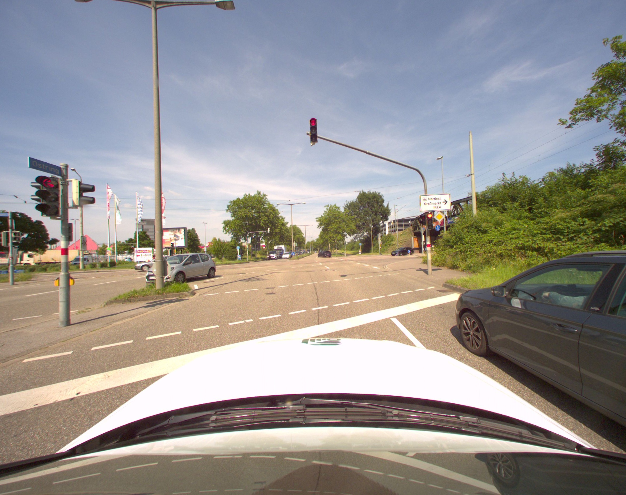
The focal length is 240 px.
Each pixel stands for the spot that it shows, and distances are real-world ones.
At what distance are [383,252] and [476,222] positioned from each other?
41013 millimetres

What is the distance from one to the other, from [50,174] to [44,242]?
4978 cm

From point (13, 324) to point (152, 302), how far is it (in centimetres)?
267

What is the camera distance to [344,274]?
44.5ft

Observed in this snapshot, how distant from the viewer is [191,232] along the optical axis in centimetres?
5233

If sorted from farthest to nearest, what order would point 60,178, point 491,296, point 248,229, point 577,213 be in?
point 248,229, point 577,213, point 60,178, point 491,296

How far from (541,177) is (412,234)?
41595 millimetres

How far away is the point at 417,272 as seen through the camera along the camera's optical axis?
13441 mm

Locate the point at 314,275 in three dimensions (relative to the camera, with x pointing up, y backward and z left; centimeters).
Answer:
(-159, -1400, -10)

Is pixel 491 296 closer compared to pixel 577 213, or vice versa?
pixel 491 296

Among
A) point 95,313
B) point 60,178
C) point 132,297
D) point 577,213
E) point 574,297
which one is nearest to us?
point 574,297

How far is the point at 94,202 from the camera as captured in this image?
5.53 m

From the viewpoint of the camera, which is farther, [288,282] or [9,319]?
[288,282]

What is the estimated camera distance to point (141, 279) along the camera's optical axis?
15.2 meters

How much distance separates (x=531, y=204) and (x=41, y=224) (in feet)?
204

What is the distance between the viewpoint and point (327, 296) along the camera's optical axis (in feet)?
24.5

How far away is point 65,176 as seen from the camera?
210 inches

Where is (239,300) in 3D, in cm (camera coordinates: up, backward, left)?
(-159, -737, 225)

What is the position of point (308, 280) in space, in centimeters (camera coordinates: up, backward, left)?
(-157, -1159, 22)

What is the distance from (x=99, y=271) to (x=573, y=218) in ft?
124

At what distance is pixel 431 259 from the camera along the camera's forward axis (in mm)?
17497

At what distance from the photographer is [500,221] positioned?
14428mm

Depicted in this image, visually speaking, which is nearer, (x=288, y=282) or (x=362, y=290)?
(x=362, y=290)
